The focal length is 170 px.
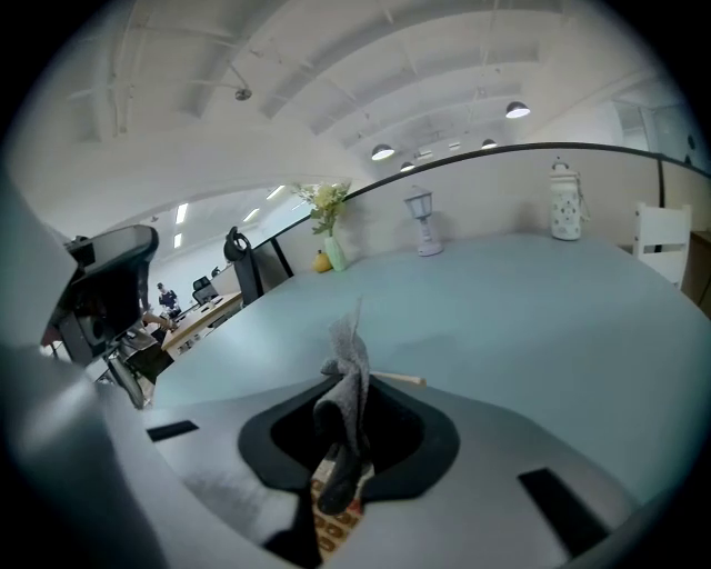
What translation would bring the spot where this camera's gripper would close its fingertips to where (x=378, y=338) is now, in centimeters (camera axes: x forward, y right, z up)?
(11.2, 3.8, -1.1)

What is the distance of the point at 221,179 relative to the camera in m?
1.874

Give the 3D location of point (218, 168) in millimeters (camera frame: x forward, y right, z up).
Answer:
(1792, -2087, 1862)

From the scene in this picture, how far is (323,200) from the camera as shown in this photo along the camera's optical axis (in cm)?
49.8

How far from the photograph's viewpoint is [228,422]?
5.71 inches

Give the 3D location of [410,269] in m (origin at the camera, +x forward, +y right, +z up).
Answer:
(0.397, 0.135, 0.051)

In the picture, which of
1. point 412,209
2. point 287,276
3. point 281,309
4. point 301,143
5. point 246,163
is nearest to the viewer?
point 412,209

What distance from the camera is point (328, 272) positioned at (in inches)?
25.29

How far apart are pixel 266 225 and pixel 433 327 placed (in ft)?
22.821

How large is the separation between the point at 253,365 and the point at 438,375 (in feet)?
0.924

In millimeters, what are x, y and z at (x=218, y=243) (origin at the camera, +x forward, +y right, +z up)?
(4490, -4470, 1519)

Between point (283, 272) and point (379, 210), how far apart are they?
677 millimetres

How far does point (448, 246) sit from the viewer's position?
45.5 cm

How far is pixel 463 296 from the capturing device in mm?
230

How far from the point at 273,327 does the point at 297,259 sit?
56.3cm

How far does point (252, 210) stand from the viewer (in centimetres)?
458.7

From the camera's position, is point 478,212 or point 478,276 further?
point 478,212

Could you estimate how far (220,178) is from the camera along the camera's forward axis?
1.857 m

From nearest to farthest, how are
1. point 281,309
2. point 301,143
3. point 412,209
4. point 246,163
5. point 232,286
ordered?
point 412,209 → point 281,309 → point 232,286 → point 246,163 → point 301,143

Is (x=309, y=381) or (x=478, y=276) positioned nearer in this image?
(x=309, y=381)

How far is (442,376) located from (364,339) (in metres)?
0.114

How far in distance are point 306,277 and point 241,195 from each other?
466.8 cm

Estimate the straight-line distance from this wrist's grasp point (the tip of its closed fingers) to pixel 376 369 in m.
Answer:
0.080

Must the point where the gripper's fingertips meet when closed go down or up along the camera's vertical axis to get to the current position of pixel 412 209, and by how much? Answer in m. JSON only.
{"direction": "up", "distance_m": 0.266}

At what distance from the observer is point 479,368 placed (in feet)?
0.415

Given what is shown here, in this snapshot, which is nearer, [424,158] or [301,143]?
[301,143]

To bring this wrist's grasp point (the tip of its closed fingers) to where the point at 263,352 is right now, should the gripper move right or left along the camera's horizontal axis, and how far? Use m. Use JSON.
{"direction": "left", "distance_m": 0.162}
